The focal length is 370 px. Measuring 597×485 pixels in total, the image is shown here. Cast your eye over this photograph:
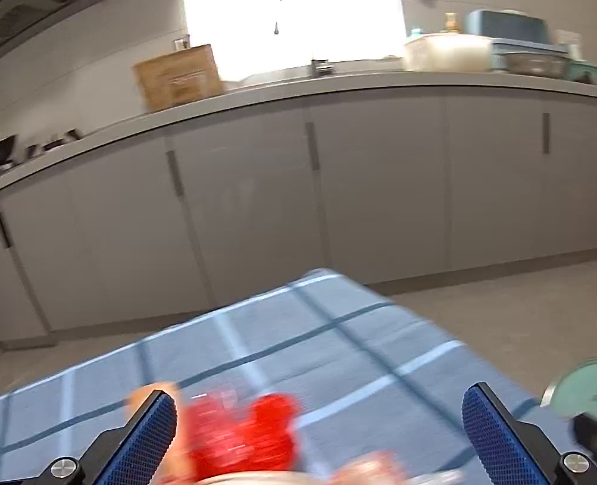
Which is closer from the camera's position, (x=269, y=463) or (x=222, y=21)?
(x=269, y=463)

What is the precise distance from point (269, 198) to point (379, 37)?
0.955 m

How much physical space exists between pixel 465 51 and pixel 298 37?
754 millimetres

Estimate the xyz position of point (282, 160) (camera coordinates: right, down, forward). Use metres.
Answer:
(-0.049, -0.246, 1.092)

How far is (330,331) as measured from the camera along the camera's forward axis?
1.250 feet

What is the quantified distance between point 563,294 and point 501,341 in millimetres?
409

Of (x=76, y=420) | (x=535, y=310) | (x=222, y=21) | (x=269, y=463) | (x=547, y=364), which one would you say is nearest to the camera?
(x=269, y=463)

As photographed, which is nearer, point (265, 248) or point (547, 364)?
point (547, 364)

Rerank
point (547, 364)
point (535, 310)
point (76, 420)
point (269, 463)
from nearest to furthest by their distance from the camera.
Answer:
point (269, 463), point (76, 420), point (547, 364), point (535, 310)

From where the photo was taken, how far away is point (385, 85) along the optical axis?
3.277ft

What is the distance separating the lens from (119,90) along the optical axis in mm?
1485

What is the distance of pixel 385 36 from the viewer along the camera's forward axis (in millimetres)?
1437

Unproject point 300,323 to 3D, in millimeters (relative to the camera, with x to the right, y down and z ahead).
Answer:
(2, 90, 403)

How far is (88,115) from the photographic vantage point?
1.515 meters

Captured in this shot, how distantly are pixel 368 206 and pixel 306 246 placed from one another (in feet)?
0.779

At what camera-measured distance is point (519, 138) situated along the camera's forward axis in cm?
105.5

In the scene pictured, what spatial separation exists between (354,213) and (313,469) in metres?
0.981

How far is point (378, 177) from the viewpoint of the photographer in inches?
43.88

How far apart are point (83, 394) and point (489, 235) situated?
4.194ft

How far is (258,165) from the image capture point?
109.6cm

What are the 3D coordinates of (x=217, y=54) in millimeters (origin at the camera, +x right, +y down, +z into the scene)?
(-346, -807, 1398)

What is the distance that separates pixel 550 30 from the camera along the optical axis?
1.354 m

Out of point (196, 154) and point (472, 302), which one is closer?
point (196, 154)
